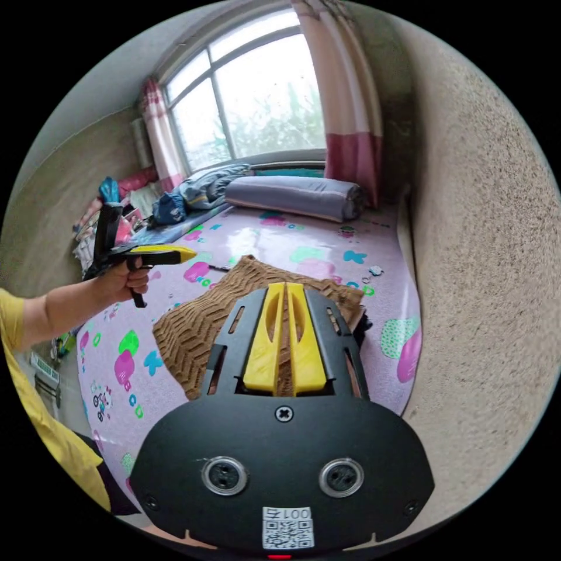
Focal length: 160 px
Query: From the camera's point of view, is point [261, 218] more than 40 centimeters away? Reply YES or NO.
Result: YES
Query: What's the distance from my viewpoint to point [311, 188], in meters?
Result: Somewhere near 0.849 meters.
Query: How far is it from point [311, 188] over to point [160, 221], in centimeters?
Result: Looks like 135.2 centimeters.
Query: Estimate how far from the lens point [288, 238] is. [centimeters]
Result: The camera is 83.0 centimeters from point [288, 238].
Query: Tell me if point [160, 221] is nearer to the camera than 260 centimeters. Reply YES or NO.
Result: YES
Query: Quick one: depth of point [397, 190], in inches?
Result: It's roughly 36.0 inches from the lens.
